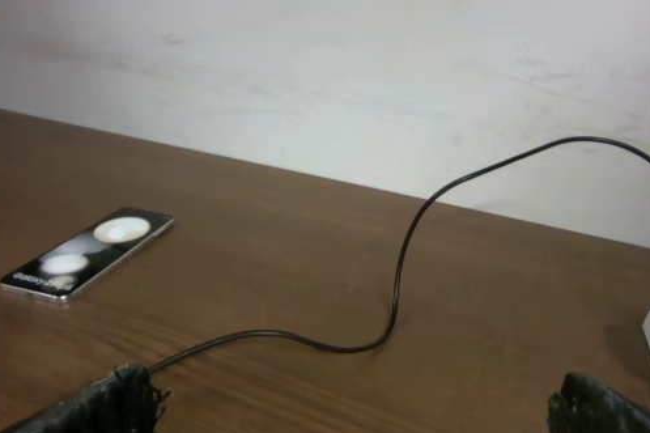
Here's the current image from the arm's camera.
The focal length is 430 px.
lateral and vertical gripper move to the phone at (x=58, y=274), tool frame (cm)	left by 28.1, then down by 12.5
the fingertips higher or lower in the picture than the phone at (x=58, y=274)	lower
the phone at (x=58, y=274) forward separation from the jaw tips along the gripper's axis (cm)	26.6
